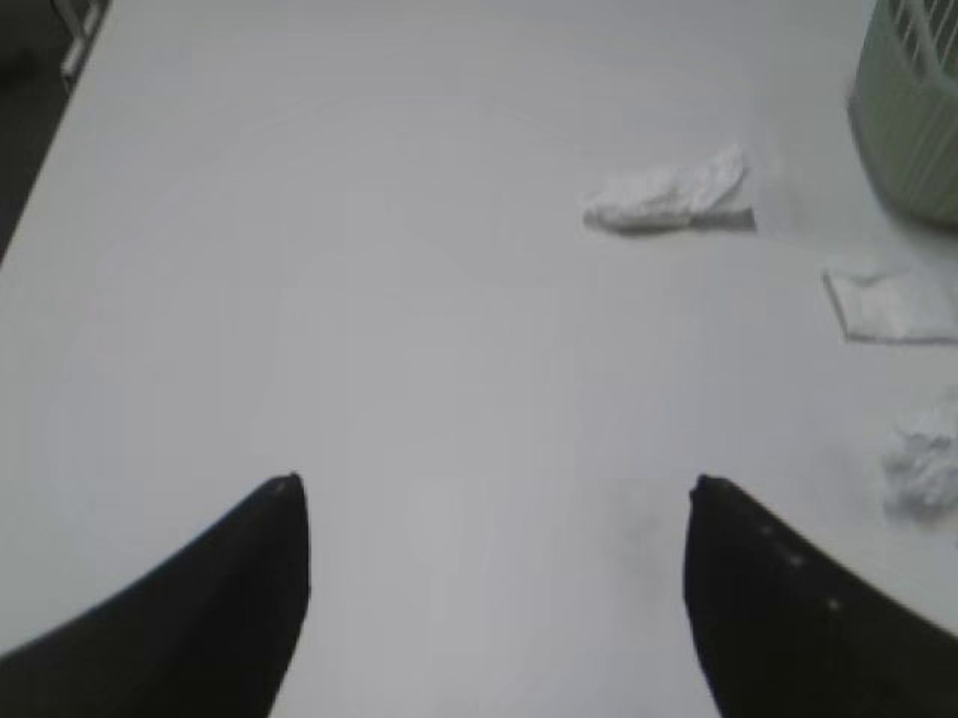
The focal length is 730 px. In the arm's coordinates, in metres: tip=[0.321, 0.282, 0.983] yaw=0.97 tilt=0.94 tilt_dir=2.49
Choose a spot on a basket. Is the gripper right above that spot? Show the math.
Basket: pixel (906, 83)
Where the gripper would land: (449, 711)
Offset right in the image: about 0.231 m
Offset up in the image: about 0.293 m
Image right, in the arm's axes = (cos(yaw), sin(yaw)) = (cos(0.97), sin(0.97)) = (0.565, 0.825)
Image up, in the arm's axes = (-sin(yaw), cos(yaw)) = (-0.825, 0.565)
Move = offset right * image right + offset up * image up = 0.231 * (0.565, 0.825) + 0.293 * (-0.825, 0.565) = (-0.111, 0.356) m
Goal = tip + move = (0.321, 0.282) + (-0.111, 0.356) = (0.210, 0.638) m
Length of the move = sqrt((-0.111)^2 + 0.356^2) = 0.373 m
Lined up (within 0.02 m)? 0.373 >= 0.02, so no
